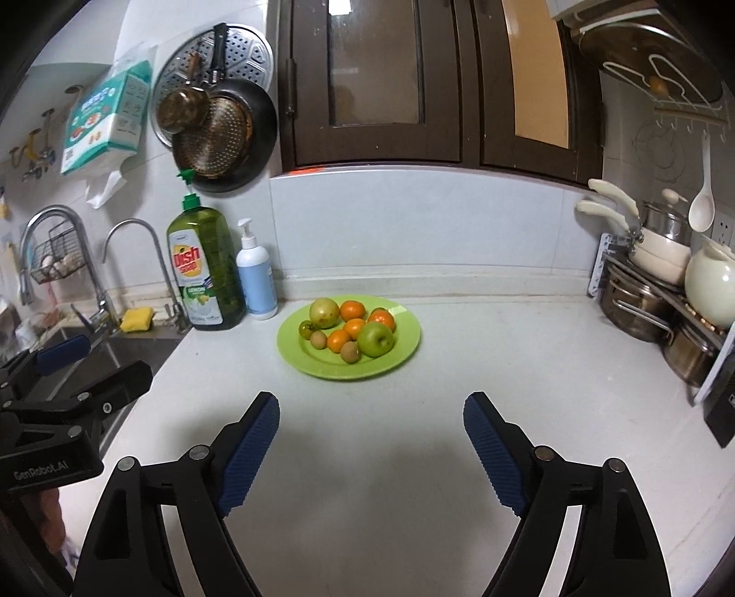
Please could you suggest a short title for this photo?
Fruit plate on a kitchen counter
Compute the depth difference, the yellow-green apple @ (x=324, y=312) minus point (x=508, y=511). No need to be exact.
25 cm
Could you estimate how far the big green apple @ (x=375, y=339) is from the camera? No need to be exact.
38 cm
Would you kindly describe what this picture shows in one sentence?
A kitchen counter holds a green plate of assorted fruit, with a sink and soap bottles to the left, pots on a rack to the right, and black gripper jaws in the foreground.
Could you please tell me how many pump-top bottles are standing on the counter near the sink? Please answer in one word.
Two
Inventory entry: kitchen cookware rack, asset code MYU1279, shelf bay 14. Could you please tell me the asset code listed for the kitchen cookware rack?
The asset code is MYU1279.
